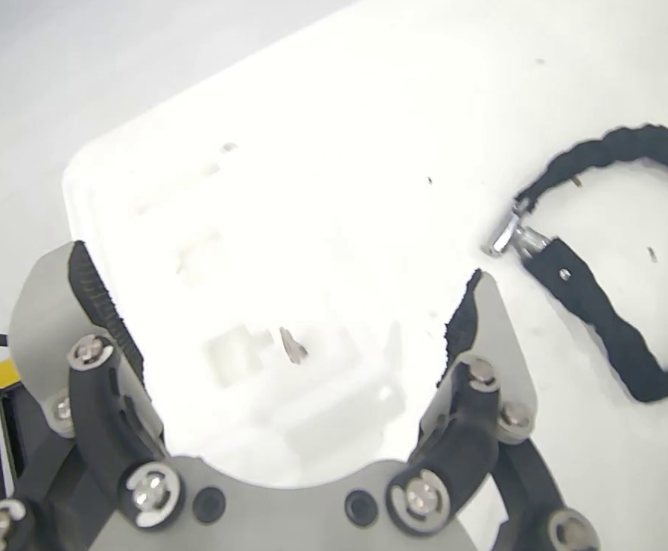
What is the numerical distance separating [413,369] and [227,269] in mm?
173

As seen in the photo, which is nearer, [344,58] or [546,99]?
[546,99]

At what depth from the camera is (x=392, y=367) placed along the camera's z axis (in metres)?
0.299

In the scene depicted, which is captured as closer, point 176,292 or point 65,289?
point 65,289

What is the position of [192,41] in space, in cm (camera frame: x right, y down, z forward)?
(-54.3, -91.2, 125.8)

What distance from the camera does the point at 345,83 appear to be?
1.228ft

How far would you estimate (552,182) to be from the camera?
0.302 meters

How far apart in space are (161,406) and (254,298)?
113 millimetres

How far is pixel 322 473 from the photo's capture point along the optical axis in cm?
28.3

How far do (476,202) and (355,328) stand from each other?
15.5 centimetres

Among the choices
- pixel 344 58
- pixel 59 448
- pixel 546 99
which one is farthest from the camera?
pixel 344 58

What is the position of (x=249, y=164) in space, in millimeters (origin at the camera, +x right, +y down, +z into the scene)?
(-78, -103, 317)

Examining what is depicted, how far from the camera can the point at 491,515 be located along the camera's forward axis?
26.7cm

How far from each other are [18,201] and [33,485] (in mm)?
1664

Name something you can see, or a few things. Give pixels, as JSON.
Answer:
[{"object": "chain lock", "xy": [590, 311]}]

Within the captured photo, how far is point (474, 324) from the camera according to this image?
0.108 metres

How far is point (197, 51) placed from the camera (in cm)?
124.7

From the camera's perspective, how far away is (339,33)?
1.285 feet
